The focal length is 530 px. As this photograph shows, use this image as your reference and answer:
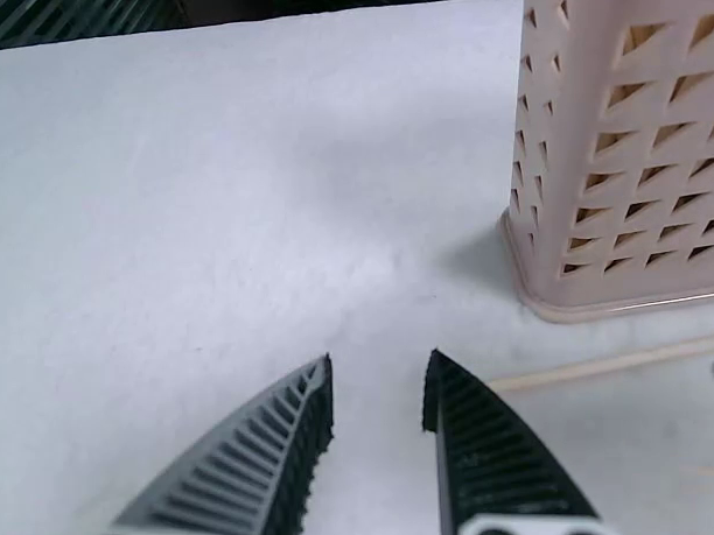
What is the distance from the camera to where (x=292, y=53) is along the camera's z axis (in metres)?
0.39

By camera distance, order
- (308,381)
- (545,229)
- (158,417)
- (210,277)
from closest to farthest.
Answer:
(308,381)
(545,229)
(158,417)
(210,277)

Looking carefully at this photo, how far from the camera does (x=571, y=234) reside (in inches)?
7.33

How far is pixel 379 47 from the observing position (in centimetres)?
37.8

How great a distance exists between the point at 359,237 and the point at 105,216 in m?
0.15

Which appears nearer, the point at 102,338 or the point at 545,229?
the point at 545,229

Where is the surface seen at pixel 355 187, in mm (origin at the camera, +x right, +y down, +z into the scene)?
(-1, -45, 292)

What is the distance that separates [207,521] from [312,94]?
313mm

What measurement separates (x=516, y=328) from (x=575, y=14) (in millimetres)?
125

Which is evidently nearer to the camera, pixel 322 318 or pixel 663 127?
pixel 663 127

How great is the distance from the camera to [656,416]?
7.62 inches

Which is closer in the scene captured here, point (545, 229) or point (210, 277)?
point (545, 229)

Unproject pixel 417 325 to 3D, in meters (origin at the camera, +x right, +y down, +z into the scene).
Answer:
(0.026, 0.026, 0.231)

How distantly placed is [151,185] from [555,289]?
23.8cm

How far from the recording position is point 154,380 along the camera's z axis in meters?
0.23

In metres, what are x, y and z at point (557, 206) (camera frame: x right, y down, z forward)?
(0.069, -0.021, 0.182)

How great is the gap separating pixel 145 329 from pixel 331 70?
0.22 meters

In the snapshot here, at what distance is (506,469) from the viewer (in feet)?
0.30

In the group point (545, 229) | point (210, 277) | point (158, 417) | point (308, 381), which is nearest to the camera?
point (308, 381)

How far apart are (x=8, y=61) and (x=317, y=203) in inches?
14.03

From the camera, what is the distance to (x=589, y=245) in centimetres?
19.0

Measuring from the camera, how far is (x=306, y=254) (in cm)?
26.7

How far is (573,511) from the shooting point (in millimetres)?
81
